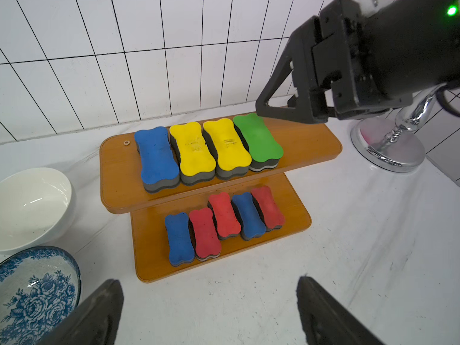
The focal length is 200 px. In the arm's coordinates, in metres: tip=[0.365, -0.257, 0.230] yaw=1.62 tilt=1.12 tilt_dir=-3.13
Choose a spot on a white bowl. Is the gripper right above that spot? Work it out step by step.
White bowl: at (22, 214)
Where the gripper would land: (189, 318)
Error right in the image ≈ -0.263 m
Error up in the image ≈ 0.122 m
Image right, in the arm's axes = (cos(yaw), sin(yaw)) = (cos(1.62), sin(1.62)) = (-0.049, 0.999)
Image up, in the arm's axes = (-sin(yaw), cos(yaw)) = (-0.999, -0.049)
Move = error right × image right + error up × image up = -0.263 × (-0.049, 0.999) + 0.122 × (-0.999, -0.049) = (-0.109, -0.269) m
Goal = tip + move = (0.365, -0.257) + (-0.109, -0.269) = (0.256, -0.526) m
Distance to move = √((-0.109)² + (-0.269)²) = 0.290 m
Lined up (within 0.02 m)? 0.290 ≥ 0.02, so no
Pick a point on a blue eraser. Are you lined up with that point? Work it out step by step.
Blue eraser: at (182, 253)
Where the gripper would land: (189, 318)
Error right in the image ≈ -0.013 m
Error up in the image ≈ 0.068 m
Image right, in the arm's axes = (cos(yaw), sin(yaw)) = (cos(1.62), sin(1.62)) = (-0.049, 0.999)
Image up, in the arm's axes = (-sin(yaw), cos(yaw)) = (-0.999, -0.049)
Move = error right × image right + error up × image up = -0.013 × (-0.049, 0.999) + 0.068 × (-0.999, -0.049) = (-0.067, -0.016) m
Goal = tip + move = (0.365, -0.257) + (-0.067, -0.016) = (0.298, -0.273) m
Distance to move = √((-0.067)² + (-0.016)²) = 0.069 m
Lined up (within 0.02 m)? 0.069 ≥ 0.02, so no
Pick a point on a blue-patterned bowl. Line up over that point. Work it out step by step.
Blue-patterned bowl: at (26, 294)
Where the gripper would land: (189, 318)
Error right in the image ≈ -0.210 m
Error up in the image ≈ 0.022 m
Image right, in the arm's axes = (cos(yaw), sin(yaw)) = (cos(1.62), sin(1.62)) = (-0.049, 0.999)
Image up, in the arm's axes = (-sin(yaw), cos(yaw)) = (-0.999, -0.049)
Move = error right × image right + error up × image up = -0.210 × (-0.049, 0.999) + 0.022 × (-0.999, -0.049) = (-0.012, -0.211) m
Goal = tip + move = (0.365, -0.257) + (-0.012, -0.211) = (0.353, -0.468) m
Distance to move = √((-0.012)² + (-0.211)²) = 0.211 m
Lined up before moving (within 0.02 m)? 0.211 ≥ 0.02, so no
